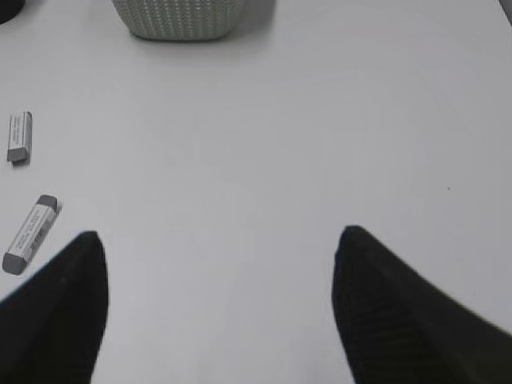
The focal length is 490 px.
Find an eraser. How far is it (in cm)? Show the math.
Pixel: (39, 221)
Endpoints: (8, 272), (54, 197)
Size in pixels = sqrt((54 - 8)**2 + (272 - 197)**2) = 88 px
Real size ~ 6.5 cm
Depth = focal length * real size / size in pixels = 490 * 6.5 / 88 = 36.2 cm
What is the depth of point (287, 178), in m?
0.407
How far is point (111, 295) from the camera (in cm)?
35.2
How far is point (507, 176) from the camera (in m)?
0.398
